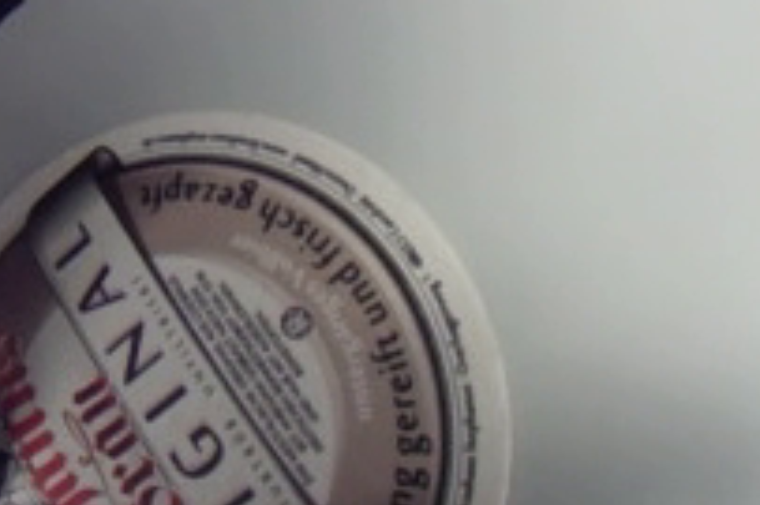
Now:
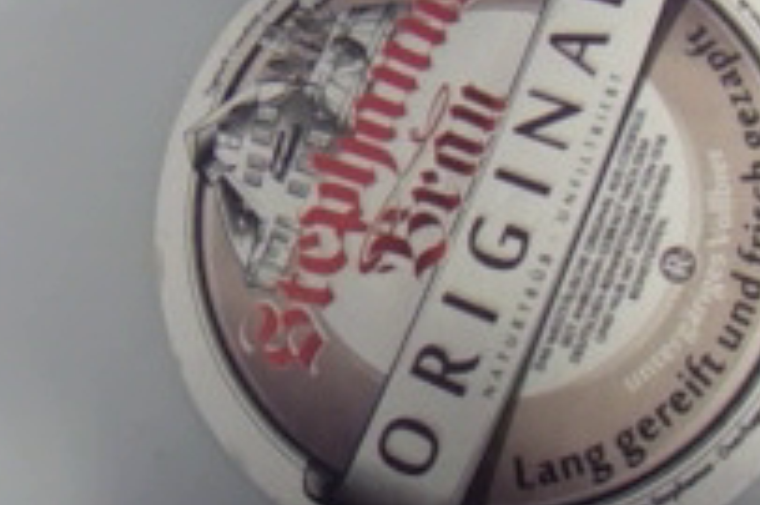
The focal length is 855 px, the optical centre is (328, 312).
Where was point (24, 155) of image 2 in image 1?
out of view
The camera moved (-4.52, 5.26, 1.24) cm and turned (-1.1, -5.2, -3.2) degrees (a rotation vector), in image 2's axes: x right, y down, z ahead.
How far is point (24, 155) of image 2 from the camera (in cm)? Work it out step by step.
Match in image 1: out of view, so can't triangulate
Depth by eye ≈ 15.1 cm
